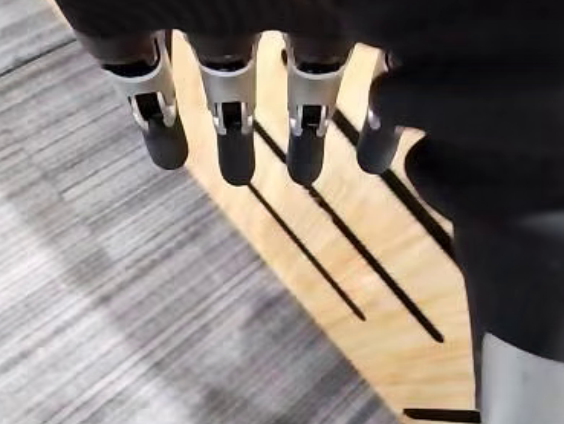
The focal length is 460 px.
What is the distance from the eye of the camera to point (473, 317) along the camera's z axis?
0.077 meters

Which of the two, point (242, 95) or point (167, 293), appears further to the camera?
point (167, 293)

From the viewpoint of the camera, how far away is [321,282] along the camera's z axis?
0.494 meters

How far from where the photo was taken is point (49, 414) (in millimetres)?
492

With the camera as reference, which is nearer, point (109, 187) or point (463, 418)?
point (463, 418)

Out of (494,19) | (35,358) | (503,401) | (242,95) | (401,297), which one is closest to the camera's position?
(494,19)

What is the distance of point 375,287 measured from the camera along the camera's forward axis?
0.411m

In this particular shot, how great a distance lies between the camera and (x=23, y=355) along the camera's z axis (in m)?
0.511

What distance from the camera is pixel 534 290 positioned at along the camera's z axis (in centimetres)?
6.2

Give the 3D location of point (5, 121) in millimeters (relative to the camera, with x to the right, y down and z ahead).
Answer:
(-352, -111, 620)

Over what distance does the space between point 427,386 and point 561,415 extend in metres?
0.397

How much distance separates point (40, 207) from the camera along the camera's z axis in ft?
1.916

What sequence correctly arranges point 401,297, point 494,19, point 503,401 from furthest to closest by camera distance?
point 401,297 > point 503,401 > point 494,19

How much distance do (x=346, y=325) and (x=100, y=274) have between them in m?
0.305

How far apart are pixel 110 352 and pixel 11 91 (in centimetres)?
36.7

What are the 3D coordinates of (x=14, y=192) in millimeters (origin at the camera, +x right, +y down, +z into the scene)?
(-330, -22, 586)

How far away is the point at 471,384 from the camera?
37.0cm

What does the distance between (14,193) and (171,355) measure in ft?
0.914

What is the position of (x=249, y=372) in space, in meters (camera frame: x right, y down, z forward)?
(-0.040, 0.201, 0.554)

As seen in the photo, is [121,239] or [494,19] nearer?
[494,19]

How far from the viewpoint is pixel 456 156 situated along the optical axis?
0.063 meters

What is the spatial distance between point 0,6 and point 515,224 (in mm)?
795

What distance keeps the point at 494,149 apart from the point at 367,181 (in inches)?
11.31
